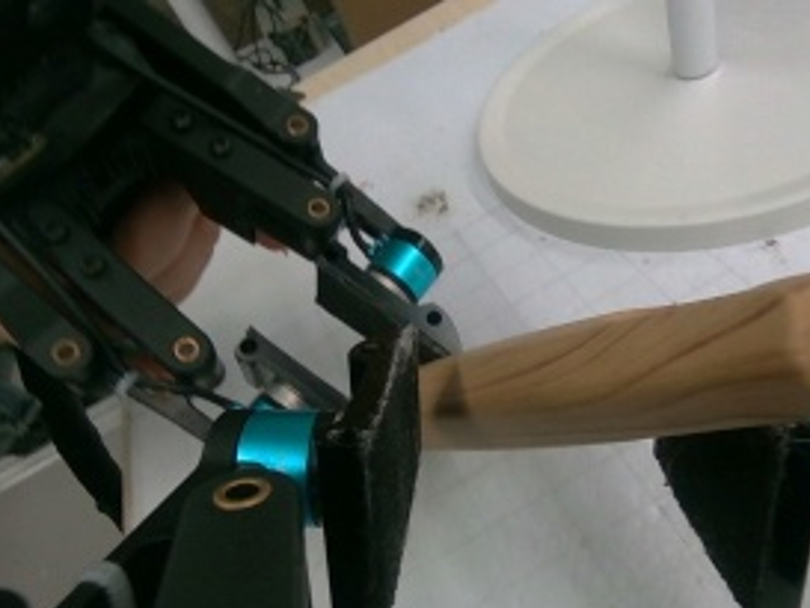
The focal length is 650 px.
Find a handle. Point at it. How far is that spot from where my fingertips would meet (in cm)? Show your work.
Where the fingertips would meet: at (526, 392), depth ≈ 11.2 cm
Handle: at (648, 369), depth ≈ 7.6 cm
Ahead = object depth - fingertip depth = 7.6 - 11.2 = -3.6 cm
Right of the fingertips ≈ 1.2 cm
Down from the fingertips ≈ -0.5 cm
Distance = sqrt(ahead^2 + right^2 + down^2) = sqrt((-3.6)^2 + 1.2^2 + (-0.5)^2) = 3.8 cm
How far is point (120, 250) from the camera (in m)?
0.169
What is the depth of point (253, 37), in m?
2.026
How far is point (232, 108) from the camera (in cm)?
15.3
